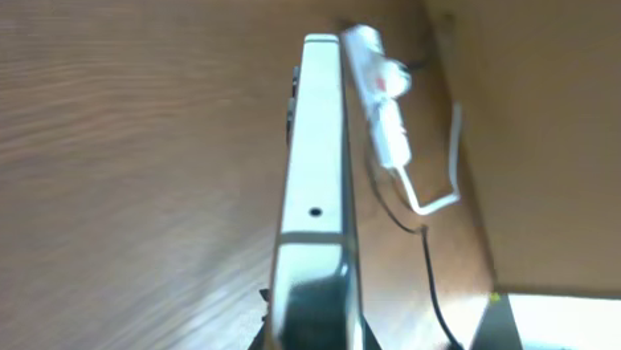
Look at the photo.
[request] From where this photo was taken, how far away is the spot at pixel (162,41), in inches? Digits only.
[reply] 14.5
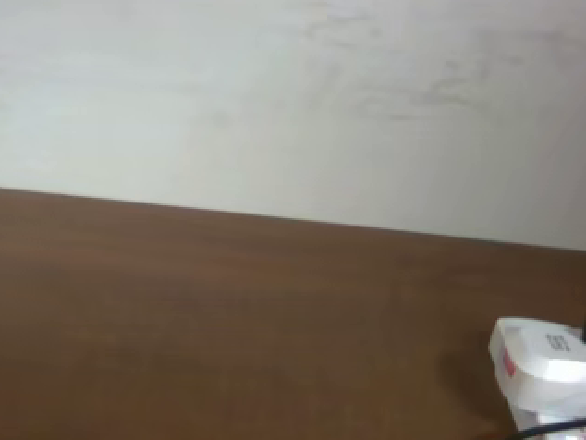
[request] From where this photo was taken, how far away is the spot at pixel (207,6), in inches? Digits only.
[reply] 22.2
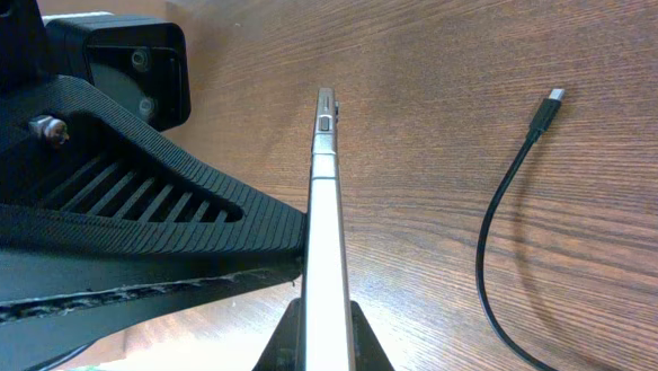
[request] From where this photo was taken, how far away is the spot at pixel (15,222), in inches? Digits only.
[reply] 2.3
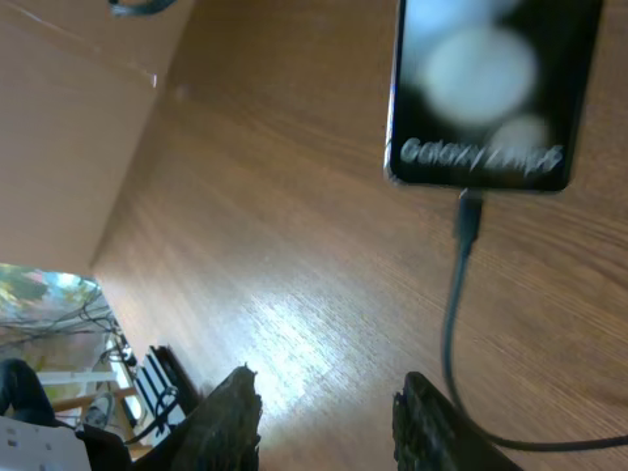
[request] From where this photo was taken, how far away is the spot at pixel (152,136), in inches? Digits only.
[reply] 29.7
